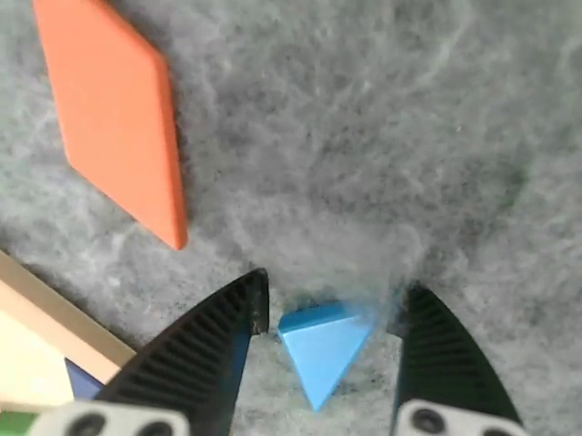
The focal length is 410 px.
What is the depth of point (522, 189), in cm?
10.5
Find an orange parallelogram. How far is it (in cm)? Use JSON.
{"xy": [115, 114], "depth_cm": 9.6}
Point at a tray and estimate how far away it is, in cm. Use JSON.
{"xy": [54, 317], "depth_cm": 12.1}
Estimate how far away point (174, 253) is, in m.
0.119
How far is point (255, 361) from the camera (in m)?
0.133
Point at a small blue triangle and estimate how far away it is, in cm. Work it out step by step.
Location: (324, 341)
Endpoints: (294, 365), (371, 331)
Size in the image = sqrt((371 - 294)^2 + (365 - 331)^2) = 84 px
Actual size ≈ 2.5 cm
Depth = focal length * actual size / size in the image = 410 * 2.5 / 84 = 12.2 cm
